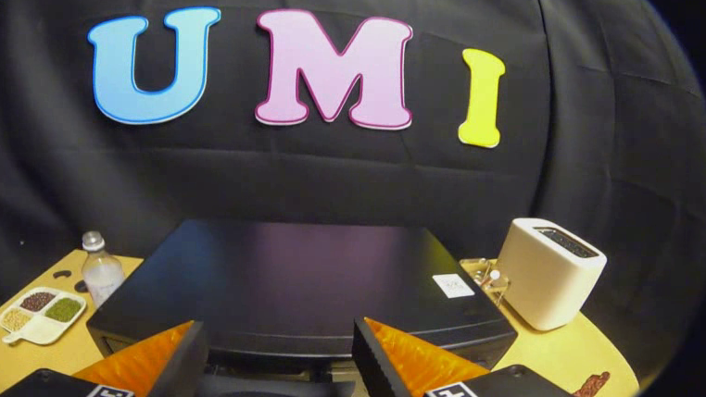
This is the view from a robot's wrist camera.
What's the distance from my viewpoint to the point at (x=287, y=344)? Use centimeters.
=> approx. 16.3 centimetres
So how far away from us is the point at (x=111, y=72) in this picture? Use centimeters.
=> approx. 47.5 centimetres
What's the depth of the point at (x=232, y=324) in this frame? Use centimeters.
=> approx. 17.1 centimetres
